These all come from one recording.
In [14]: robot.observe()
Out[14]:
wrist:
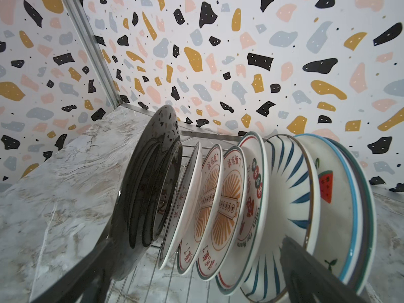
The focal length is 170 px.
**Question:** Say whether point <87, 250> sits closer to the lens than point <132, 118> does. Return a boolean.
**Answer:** True

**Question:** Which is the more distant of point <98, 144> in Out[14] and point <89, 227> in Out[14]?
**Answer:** Point <98, 144> in Out[14].

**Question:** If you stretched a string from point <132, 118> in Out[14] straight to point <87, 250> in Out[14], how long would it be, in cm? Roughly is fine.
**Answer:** Roughly 39 cm.

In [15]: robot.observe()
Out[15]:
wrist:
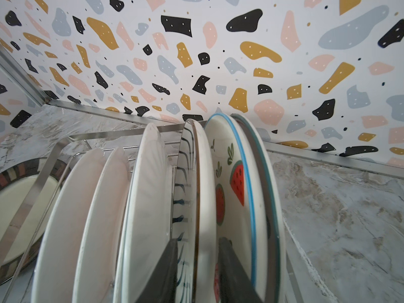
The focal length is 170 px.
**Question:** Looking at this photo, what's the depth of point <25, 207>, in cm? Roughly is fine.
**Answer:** Roughly 21 cm.

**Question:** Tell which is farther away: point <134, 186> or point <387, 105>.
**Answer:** Point <387, 105>.

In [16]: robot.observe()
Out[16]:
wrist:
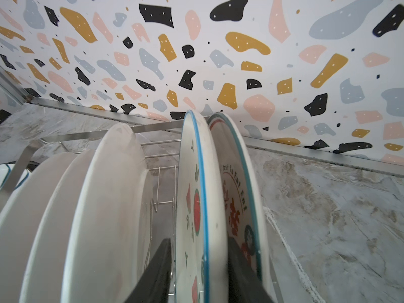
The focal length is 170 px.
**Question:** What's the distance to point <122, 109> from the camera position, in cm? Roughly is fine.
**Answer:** Roughly 45 cm.

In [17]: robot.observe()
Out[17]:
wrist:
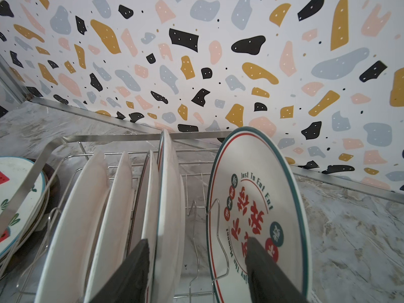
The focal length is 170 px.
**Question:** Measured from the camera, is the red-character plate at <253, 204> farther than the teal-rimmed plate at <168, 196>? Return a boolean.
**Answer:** True

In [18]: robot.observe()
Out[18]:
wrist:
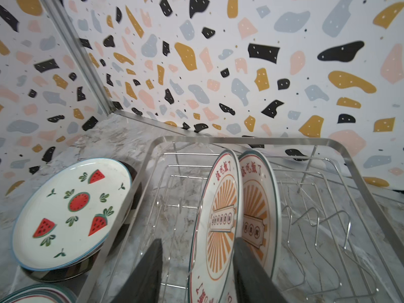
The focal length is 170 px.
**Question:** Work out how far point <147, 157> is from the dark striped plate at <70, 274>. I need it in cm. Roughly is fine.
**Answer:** Roughly 20 cm.

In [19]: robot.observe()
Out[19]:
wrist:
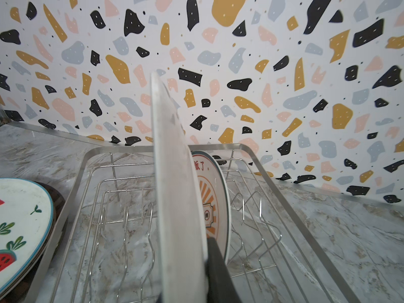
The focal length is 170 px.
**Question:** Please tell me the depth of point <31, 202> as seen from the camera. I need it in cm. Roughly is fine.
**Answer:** Roughly 28 cm.

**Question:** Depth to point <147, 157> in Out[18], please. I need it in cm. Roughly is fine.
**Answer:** Roughly 28 cm.

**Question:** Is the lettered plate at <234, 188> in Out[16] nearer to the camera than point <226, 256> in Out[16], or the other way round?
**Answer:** Point <226, 256> in Out[16].

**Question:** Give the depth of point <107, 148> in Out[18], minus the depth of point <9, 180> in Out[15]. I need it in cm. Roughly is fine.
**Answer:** 13 cm.

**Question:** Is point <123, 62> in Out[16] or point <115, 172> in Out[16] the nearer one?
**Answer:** Point <115, 172> in Out[16].

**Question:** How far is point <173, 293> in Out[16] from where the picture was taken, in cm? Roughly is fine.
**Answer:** Roughly 23 cm.

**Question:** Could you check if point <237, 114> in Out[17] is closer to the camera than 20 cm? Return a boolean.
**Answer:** False

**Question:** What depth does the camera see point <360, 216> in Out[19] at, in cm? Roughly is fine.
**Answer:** Roughly 42 cm.

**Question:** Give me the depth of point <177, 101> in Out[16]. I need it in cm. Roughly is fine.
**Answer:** Roughly 38 cm.

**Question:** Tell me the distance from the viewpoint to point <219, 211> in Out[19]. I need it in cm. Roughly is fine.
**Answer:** Roughly 18 cm.

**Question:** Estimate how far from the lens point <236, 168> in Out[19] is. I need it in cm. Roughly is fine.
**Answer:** Roughly 49 cm.

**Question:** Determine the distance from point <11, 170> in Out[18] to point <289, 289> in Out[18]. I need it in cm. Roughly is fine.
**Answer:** Roughly 68 cm.

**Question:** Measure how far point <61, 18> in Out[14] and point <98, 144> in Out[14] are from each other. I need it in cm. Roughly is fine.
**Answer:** Roughly 34 cm.

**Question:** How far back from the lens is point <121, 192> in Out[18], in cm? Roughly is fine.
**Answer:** Roughly 34 cm.

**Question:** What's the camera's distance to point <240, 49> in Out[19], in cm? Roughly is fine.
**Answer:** Roughly 33 cm.

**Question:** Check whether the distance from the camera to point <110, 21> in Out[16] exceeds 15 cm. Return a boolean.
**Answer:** True

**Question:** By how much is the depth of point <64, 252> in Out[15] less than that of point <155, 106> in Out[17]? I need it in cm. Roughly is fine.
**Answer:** 28 cm.

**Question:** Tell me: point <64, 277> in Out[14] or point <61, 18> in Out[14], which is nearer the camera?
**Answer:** Point <64, 277> in Out[14].

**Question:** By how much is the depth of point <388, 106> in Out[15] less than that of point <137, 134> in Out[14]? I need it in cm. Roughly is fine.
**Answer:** 25 cm.

